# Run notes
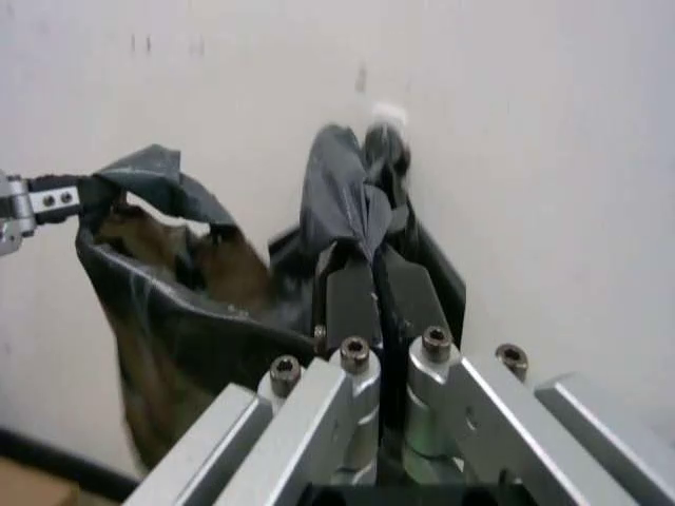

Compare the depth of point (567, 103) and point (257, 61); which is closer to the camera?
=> point (567, 103)
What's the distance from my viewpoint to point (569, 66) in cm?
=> 46.4 centimetres
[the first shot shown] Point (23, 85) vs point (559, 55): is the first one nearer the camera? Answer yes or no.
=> no
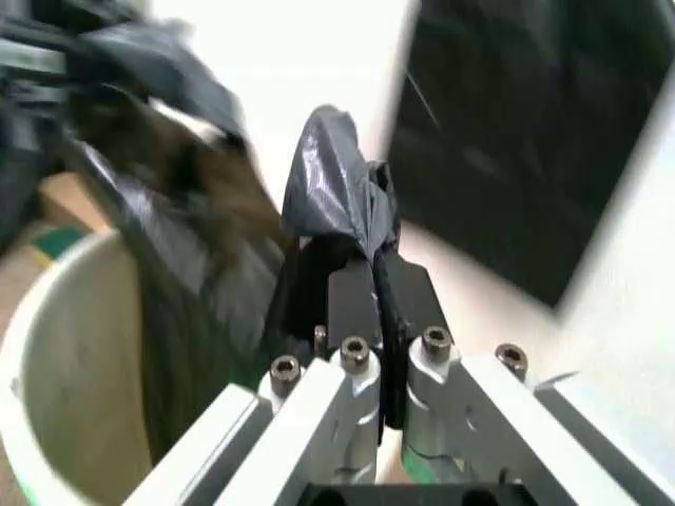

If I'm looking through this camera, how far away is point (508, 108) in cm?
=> 44.1 centimetres
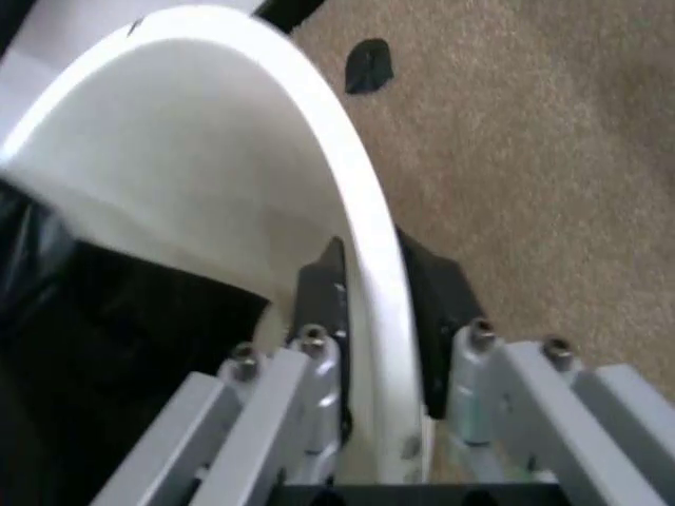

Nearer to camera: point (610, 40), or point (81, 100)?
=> point (81, 100)
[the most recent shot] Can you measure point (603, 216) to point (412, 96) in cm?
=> 21.1 centimetres
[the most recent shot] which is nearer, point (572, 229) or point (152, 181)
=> point (152, 181)
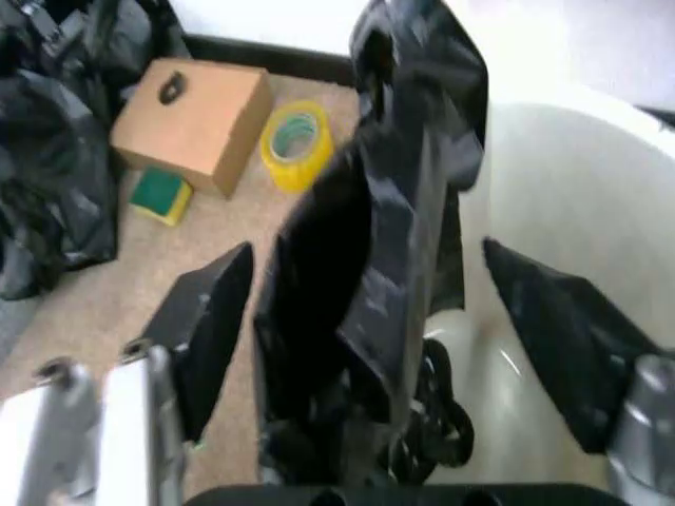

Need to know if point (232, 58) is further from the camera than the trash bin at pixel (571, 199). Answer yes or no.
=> yes
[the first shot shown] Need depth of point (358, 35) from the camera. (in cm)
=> 51.4 centimetres
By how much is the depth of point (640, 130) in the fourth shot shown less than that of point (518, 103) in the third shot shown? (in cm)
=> 16.8 centimetres
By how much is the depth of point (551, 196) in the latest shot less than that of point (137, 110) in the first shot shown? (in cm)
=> 35.1 centimetres
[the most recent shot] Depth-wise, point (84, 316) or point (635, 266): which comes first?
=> point (635, 266)
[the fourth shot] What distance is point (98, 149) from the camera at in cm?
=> 63.8 centimetres
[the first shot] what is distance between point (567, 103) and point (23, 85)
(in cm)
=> 91.9 centimetres
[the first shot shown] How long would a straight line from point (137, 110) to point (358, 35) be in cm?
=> 39.2 centimetres
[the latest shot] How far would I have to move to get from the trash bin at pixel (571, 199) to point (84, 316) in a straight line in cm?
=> 70.3 centimetres
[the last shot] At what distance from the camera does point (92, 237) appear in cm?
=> 61.5 centimetres
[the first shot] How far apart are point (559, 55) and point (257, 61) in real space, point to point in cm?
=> 43.8 centimetres
